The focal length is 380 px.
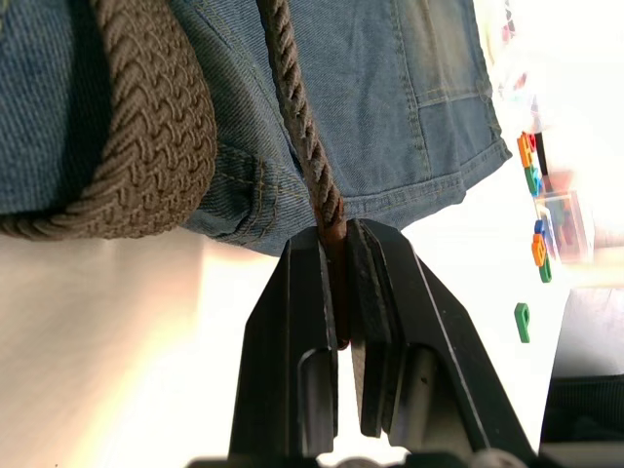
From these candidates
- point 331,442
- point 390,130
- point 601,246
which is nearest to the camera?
point 331,442

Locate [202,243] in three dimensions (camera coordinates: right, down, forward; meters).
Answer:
(-0.041, 0.004, 0.143)

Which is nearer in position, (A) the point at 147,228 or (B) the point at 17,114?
(B) the point at 17,114

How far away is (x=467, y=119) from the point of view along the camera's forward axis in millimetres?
364

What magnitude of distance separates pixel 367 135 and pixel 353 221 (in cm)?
14.8

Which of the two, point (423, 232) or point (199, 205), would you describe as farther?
point (423, 232)

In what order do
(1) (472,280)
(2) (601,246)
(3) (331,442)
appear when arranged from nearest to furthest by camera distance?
1. (3) (331,442)
2. (1) (472,280)
3. (2) (601,246)

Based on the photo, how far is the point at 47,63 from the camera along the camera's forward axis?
0.078m

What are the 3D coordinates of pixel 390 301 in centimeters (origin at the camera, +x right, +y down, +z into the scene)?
(1.3, 1.2, 6.6)

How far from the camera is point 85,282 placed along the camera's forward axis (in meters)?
0.113

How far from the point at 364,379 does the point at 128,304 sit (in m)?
0.087

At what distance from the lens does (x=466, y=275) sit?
333mm

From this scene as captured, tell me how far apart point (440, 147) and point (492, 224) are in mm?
160

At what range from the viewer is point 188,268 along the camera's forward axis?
0.453 ft

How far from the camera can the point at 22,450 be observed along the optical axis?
0.323 ft

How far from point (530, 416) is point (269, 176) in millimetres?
476

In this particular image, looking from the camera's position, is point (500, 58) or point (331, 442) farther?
point (500, 58)

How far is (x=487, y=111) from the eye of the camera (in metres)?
0.412

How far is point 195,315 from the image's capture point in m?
0.138

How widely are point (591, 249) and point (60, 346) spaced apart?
2.265ft

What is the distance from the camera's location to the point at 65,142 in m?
0.082

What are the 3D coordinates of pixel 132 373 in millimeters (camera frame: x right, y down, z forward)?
(-57, 45, 120)

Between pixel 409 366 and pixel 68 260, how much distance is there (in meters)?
0.099
